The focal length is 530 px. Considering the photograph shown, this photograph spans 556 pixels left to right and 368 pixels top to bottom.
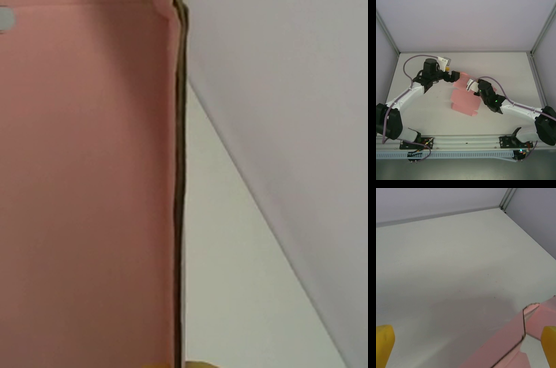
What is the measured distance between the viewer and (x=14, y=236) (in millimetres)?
125

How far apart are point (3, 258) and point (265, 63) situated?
417mm

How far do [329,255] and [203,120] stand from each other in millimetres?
186

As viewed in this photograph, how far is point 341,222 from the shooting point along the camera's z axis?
520 millimetres

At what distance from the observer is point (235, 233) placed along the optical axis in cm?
47.9

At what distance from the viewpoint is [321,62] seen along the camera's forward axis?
476 millimetres

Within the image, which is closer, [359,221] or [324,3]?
[324,3]

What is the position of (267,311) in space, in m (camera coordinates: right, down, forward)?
(0.074, 0.114, 0.478)

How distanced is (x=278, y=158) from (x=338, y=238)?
0.318 ft

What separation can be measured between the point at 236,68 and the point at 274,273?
0.200 metres

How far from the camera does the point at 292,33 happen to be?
48.0cm

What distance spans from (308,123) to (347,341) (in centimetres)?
23.5

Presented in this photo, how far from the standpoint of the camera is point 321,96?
487mm

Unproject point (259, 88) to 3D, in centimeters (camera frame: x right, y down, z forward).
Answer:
(7.2, -9.3, 51.5)

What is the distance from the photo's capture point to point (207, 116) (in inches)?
21.73

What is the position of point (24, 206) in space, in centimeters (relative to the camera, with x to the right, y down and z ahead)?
(-3.8, 0.5, 12.4)

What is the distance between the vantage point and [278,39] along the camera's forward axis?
1.603 feet

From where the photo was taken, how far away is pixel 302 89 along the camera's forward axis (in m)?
0.494

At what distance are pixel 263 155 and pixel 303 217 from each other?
7.3 cm
